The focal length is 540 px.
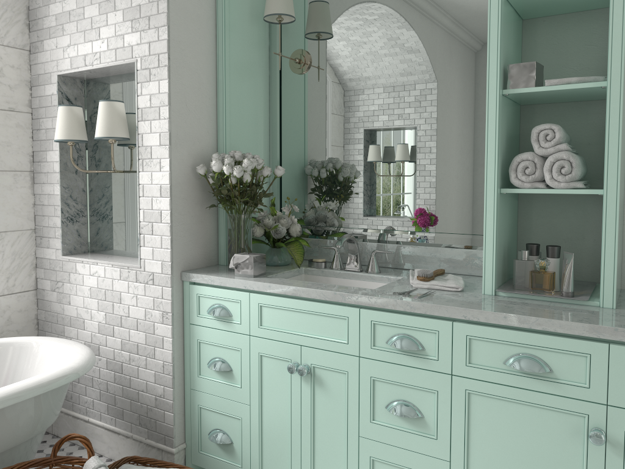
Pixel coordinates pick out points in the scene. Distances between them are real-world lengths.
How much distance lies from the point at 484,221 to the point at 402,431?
3.09ft

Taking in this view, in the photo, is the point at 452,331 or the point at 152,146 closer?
the point at 452,331

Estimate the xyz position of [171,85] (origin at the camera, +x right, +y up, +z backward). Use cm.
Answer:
(-72, 64, -277)

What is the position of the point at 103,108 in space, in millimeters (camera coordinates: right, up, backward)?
(-1109, 548, -2868)

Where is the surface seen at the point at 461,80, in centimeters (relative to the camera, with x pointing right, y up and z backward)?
(76, 67, -276)

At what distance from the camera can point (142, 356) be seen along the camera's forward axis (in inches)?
116

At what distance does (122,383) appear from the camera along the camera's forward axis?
3.06 metres

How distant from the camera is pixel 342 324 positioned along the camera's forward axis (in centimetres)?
237

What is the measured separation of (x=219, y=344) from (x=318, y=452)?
2.35 feet

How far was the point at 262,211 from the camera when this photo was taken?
2892 millimetres

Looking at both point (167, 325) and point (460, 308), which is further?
point (167, 325)

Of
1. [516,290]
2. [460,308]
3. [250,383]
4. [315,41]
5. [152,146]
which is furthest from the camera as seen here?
[315,41]

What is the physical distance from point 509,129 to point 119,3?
211 cm

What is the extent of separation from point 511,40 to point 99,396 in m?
2.92

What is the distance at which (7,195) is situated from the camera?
129 inches

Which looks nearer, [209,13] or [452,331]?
[452,331]

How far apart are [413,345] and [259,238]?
1425 mm

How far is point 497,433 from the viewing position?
2040 mm

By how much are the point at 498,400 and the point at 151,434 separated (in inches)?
74.3

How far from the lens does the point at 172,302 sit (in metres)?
2.82

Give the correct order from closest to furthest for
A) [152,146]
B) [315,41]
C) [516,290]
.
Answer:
1. [516,290]
2. [152,146]
3. [315,41]

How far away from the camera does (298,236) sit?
3.10 metres

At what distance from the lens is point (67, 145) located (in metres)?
3.30
